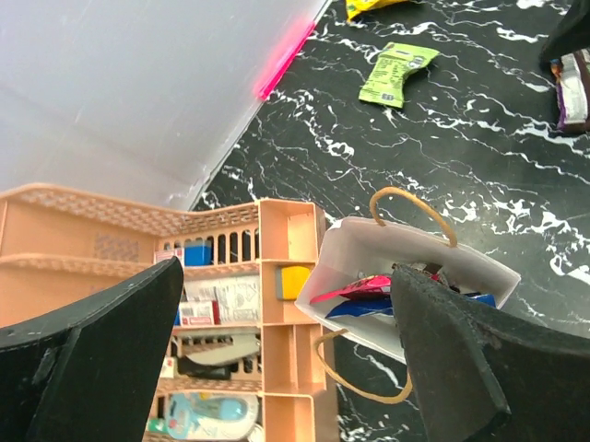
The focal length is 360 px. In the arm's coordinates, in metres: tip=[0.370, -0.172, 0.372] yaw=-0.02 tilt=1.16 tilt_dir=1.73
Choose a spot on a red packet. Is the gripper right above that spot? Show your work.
Red packet: pixel (355, 286)
Spot straight below the gripper: (365, 294)
Error right in the image: about -0.009 m
Error up in the image: about 0.007 m
Image right, in the arm's axes = (cos(yaw), sin(yaw)) = (cos(-0.02), sin(-0.02)) = (1.000, -0.020)
Image up, in the arm's axes = (-sin(yaw), cos(yaw)) = (0.020, 1.000)
Move = error right * image right + error up * image up = -0.009 * (1.000, -0.020) + 0.007 * (0.020, 1.000) = (-0.009, 0.007) m
Target = tip + move = (0.370, -0.172) + (-0.009, 0.007) = (0.361, -0.165) m
Length of the move = sqrt((-0.009)^2 + 0.007^2) = 0.011 m
Lined up (within 0.02 m)? 0.011 < 0.02, so yes
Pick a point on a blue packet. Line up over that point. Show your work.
Blue packet: pixel (367, 307)
Spot straight below the gripper: (365, 294)
Error right in the image: about -0.002 m
Error up in the image: about -0.009 m
Image right, in the arm's axes = (cos(yaw), sin(yaw)) = (cos(-0.02), sin(-0.02)) = (1.000, -0.020)
Image up, in the arm's axes = (-sin(yaw), cos(yaw)) = (0.020, 1.000)
Move = error right * image right + error up * image up = -0.002 * (1.000, -0.020) + (-0.009) * (0.020, 1.000) = (-0.002, -0.009) m
Target = tip + move = (0.370, -0.172) + (-0.002, -0.009) = (0.368, -0.181) m
Length of the move = sqrt((-0.002)^2 + (-0.009)^2) = 0.009 m
Lined up already (within 0.02 m)? 0.009 < 0.02, so yes
